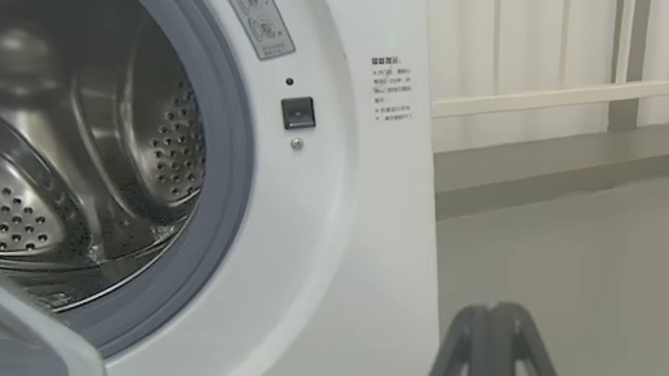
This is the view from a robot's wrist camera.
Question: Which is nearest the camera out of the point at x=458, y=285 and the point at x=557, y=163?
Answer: Between the point at x=458, y=285 and the point at x=557, y=163, the one that comes first in depth is the point at x=458, y=285.

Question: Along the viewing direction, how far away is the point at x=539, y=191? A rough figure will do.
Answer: The distance between the camera and the point at x=539, y=191 comes out to 146 centimeters.

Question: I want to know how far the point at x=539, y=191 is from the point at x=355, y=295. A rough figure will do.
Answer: The point at x=539, y=191 and the point at x=355, y=295 sit about 107 centimeters from each other.

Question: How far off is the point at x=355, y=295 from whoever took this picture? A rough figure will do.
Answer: The z-distance from the camera to the point at x=355, y=295 is 50 centimeters.

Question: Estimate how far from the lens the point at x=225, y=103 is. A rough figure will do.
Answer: The photo places the point at x=225, y=103 at a depth of 44 centimeters.

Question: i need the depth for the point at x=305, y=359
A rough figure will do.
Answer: The distance from the camera to the point at x=305, y=359 is 51 centimeters.

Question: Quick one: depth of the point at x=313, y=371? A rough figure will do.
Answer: The distance between the lens and the point at x=313, y=371 is 52 centimeters.

